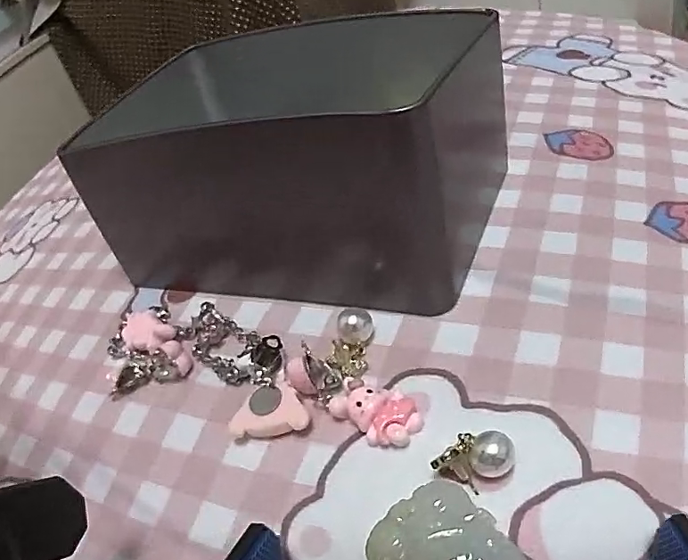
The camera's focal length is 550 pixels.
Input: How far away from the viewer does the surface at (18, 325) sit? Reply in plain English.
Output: Depth: 23.9 centimeters.
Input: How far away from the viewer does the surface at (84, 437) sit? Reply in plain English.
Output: Depth: 17.1 centimeters.
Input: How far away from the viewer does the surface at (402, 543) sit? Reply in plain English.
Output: Depth: 11.5 centimeters.
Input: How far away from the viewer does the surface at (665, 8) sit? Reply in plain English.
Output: Depth: 124.3 centimeters.
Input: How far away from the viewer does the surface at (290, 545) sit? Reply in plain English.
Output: Depth: 12.4 centimeters.
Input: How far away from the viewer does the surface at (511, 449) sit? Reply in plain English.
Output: Depth: 12.1 centimeters.
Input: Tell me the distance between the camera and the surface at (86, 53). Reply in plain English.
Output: It's about 93.6 centimeters away.
